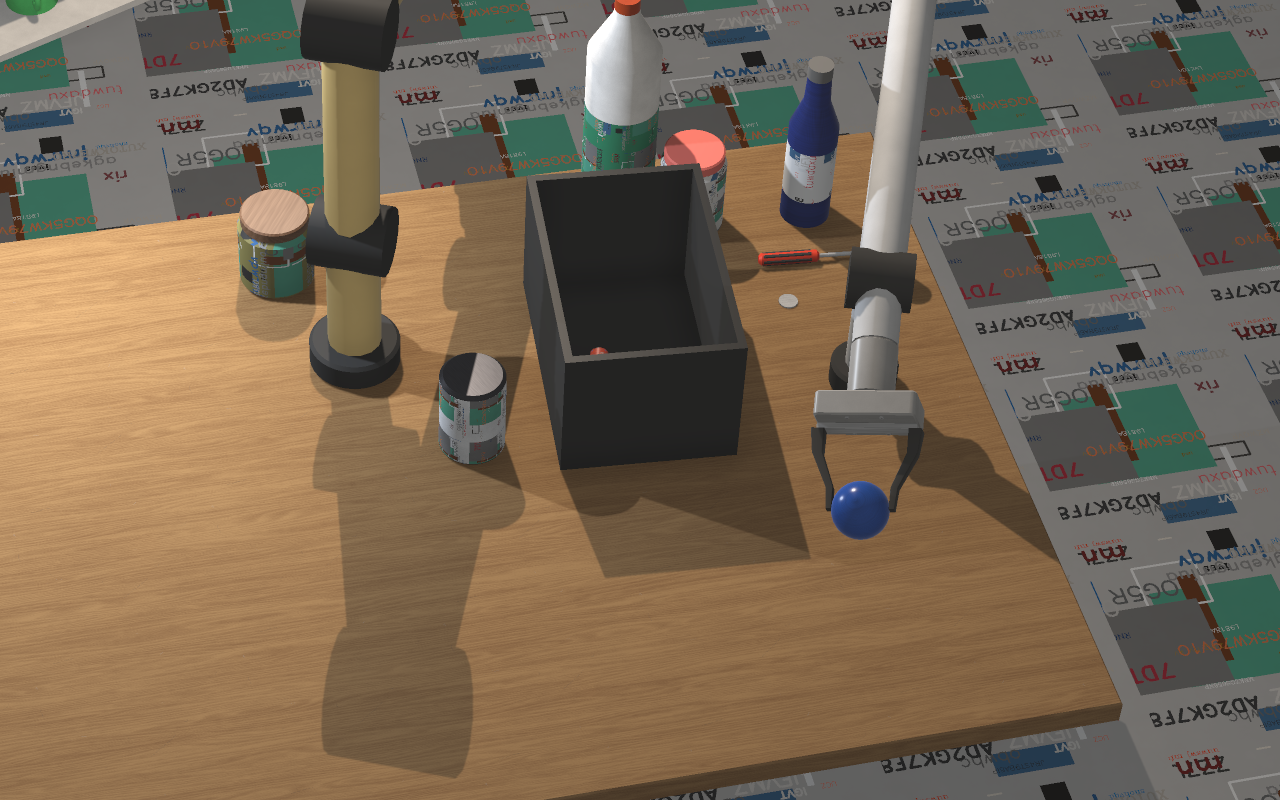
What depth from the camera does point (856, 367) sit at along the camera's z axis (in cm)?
310.1

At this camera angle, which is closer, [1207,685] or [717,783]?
[717,783]

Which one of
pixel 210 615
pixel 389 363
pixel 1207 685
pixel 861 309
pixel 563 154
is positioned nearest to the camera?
pixel 861 309

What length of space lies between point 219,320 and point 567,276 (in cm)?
40.8

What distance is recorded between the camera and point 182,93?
512.3 cm

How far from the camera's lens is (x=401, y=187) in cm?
499.4

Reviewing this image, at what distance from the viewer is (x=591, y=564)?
3438mm

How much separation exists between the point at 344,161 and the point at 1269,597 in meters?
1.721

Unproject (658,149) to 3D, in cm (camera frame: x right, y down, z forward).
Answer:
(3.0, -40.1, 508.6)

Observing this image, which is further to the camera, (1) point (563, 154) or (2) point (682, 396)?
(1) point (563, 154)

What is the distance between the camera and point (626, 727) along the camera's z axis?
3.287m

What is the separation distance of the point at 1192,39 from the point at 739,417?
209.8 centimetres

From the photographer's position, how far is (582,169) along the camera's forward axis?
3797mm

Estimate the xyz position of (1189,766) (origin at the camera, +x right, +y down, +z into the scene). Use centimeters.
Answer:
(73.9, 49.3, 427.6)

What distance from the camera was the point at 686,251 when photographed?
3.726 metres

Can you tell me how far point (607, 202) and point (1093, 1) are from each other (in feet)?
6.498

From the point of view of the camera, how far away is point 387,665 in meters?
3.328
